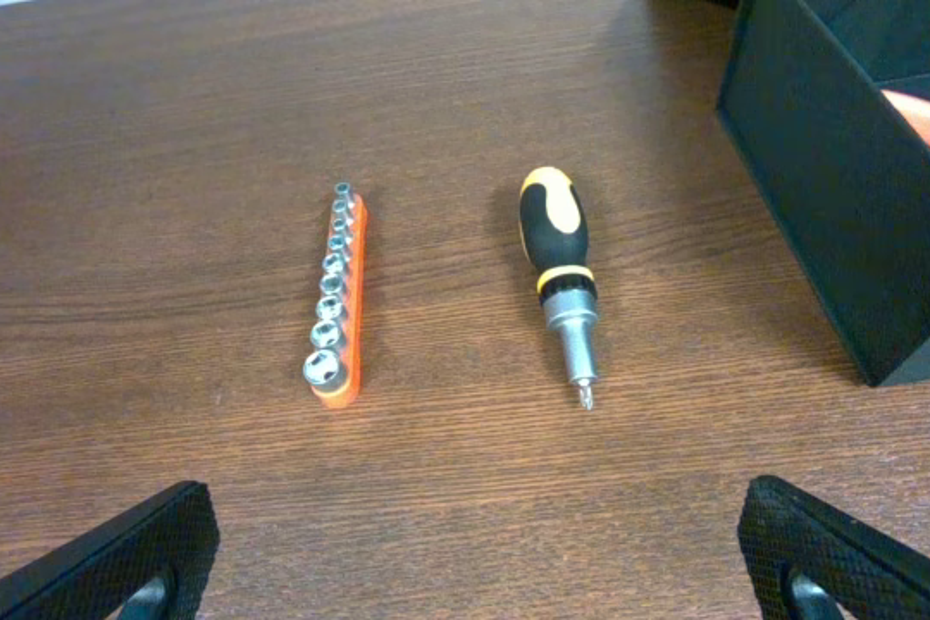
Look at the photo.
measured fingertip distance to the yellow-and-black screwdriver located at (551, 212) (cm):
17.5
